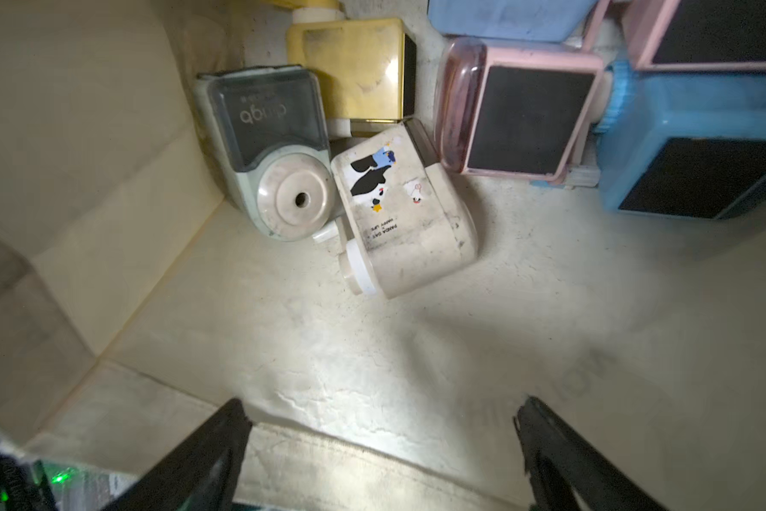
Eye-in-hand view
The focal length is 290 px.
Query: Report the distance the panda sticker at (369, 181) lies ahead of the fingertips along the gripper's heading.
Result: 91 millimetres
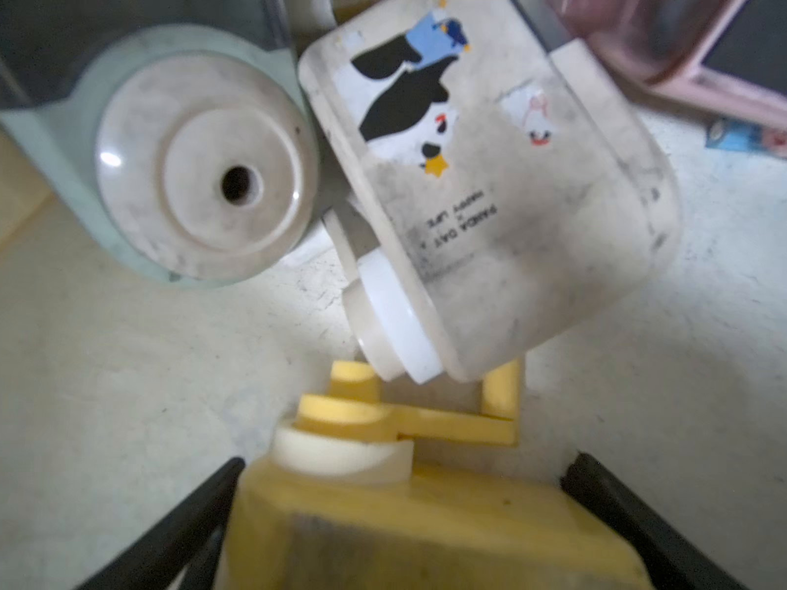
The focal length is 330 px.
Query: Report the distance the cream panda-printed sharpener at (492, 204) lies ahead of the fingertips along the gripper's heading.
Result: 8 millimetres
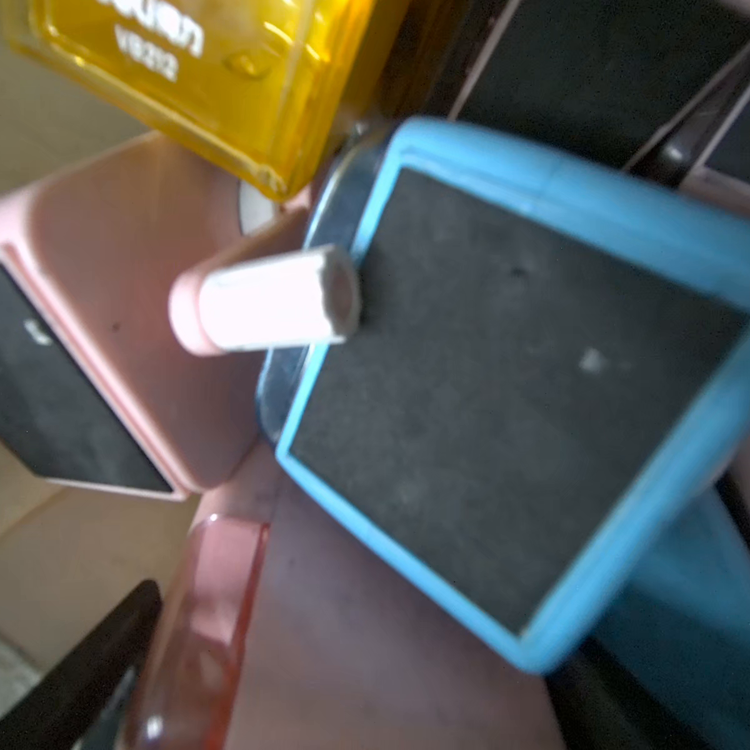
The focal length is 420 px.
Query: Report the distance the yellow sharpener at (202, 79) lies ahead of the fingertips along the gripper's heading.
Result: 16 millimetres
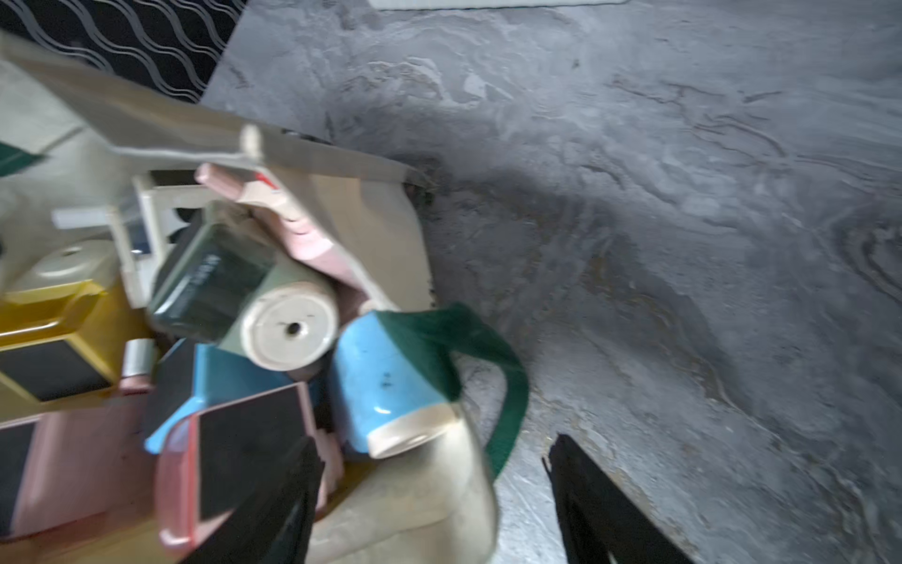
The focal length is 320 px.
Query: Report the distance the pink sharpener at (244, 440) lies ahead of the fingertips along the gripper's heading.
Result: 42 millimetres
